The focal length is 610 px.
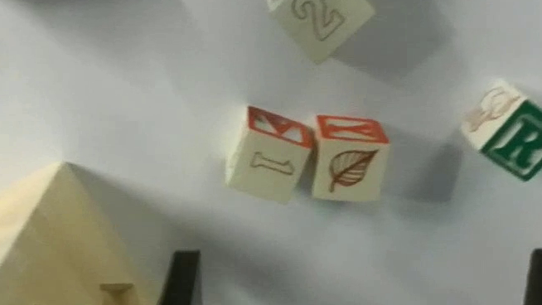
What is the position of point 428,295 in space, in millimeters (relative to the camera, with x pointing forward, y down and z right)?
(339, 80, 88)

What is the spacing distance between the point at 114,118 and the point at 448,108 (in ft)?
0.519

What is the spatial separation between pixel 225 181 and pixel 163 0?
83mm

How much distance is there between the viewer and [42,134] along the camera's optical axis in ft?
0.948

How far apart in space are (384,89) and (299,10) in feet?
0.221

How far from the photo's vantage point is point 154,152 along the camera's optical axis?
0.295 m

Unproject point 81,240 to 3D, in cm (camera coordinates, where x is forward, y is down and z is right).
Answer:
(27.2, 4.0, -8.6)

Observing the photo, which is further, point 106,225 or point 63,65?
point 106,225

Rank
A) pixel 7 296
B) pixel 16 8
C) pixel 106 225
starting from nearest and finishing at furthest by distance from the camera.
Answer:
pixel 7 296 < pixel 16 8 < pixel 106 225

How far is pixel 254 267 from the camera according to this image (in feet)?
1.071

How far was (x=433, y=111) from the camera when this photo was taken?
29.4 centimetres

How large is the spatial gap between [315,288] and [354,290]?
22 mm

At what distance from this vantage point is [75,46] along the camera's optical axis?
0.273m

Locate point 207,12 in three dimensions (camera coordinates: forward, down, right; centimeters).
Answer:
(26.9, -6.1, -2.8)

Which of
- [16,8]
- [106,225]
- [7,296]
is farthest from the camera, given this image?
[106,225]

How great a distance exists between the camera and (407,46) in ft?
0.920

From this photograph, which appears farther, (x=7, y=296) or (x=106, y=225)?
(x=106, y=225)

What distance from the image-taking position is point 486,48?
28.2 cm

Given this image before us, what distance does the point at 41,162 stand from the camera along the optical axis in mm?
295

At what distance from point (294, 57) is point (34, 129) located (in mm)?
127

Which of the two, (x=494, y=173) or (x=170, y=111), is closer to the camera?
(x=170, y=111)

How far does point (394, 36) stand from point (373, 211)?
90 mm

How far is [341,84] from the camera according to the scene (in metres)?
0.286
